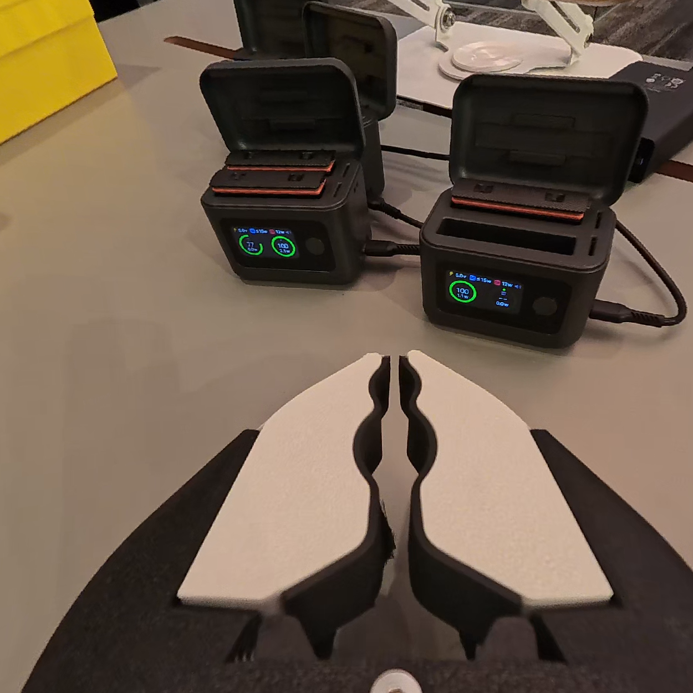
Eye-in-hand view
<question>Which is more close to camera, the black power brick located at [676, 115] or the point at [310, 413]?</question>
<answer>The point at [310, 413]</answer>
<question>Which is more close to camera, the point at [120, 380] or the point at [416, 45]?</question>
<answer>The point at [120, 380]</answer>
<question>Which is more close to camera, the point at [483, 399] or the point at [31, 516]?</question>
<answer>The point at [483, 399]</answer>
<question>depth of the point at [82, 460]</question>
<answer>0.206 m</answer>
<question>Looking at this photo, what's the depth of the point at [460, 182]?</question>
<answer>0.201 m</answer>
